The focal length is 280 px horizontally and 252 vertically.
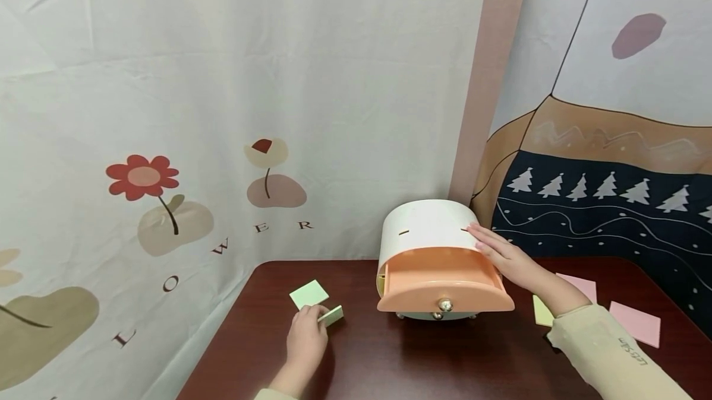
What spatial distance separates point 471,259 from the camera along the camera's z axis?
52.3cm

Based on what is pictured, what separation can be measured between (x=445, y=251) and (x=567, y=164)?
1.030 feet

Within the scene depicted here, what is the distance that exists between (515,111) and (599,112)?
0.501ft

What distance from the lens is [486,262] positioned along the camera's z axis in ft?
1.68

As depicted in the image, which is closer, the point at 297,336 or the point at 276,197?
the point at 297,336

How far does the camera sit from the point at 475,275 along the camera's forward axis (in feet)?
1.61

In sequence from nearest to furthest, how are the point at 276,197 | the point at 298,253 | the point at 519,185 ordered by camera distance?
1. the point at 519,185
2. the point at 276,197
3. the point at 298,253

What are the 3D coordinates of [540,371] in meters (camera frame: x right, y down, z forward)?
(0.332, 0.342, 0.483)

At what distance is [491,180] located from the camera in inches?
23.33

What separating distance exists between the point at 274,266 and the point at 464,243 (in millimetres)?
590

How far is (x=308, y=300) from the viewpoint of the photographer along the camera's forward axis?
27.29 inches

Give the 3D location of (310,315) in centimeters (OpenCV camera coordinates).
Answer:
(-8.6, 24.6, 53.8)

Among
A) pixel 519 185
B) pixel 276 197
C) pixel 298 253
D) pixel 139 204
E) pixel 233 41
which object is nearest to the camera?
pixel 233 41

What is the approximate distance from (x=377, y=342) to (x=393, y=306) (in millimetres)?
202

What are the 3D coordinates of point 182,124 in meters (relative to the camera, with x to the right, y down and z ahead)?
(-0.316, -0.153, 0.532)

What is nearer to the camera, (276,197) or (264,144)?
(264,144)

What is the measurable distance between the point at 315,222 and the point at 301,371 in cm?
37.0

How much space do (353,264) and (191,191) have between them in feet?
1.51

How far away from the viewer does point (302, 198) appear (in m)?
0.68

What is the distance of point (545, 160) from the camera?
0.54 meters

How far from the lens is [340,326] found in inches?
24.94

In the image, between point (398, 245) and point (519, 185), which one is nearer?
point (398, 245)

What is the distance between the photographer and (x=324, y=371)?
0.56 meters
